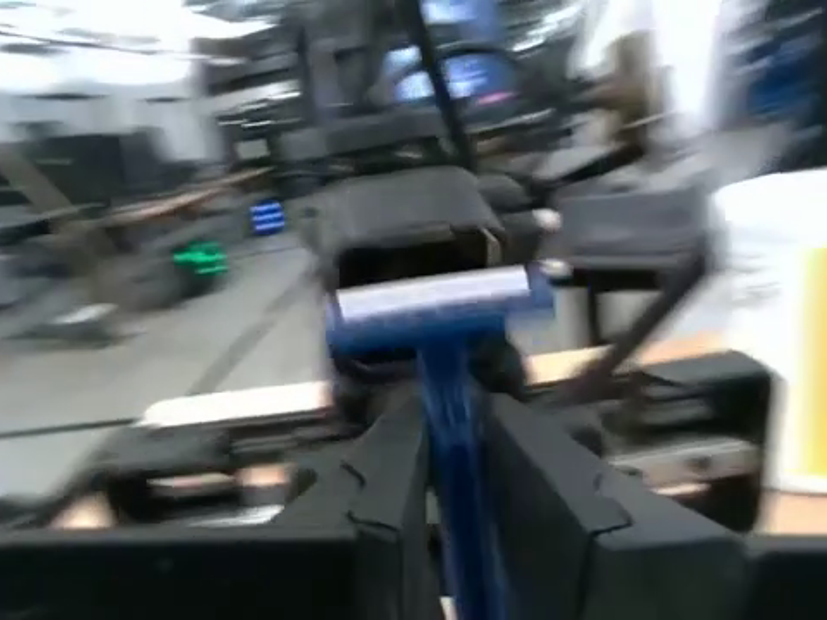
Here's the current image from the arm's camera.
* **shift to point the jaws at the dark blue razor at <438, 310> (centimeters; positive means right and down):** -0.3, -2.3
